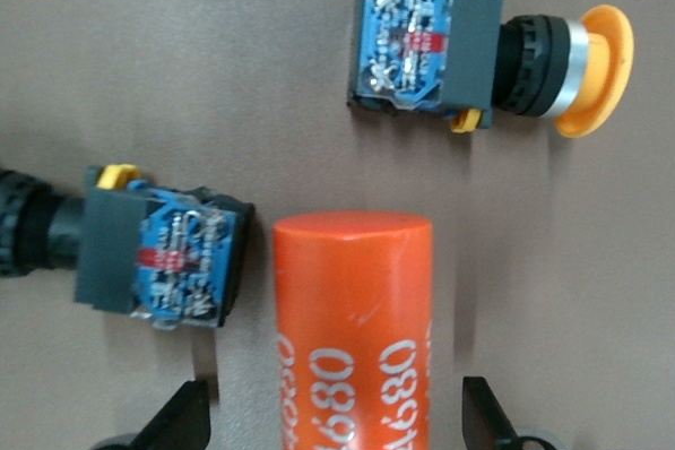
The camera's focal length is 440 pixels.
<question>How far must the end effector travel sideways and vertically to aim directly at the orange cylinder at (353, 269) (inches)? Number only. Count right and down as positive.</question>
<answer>[0.3, -2.2]</answer>
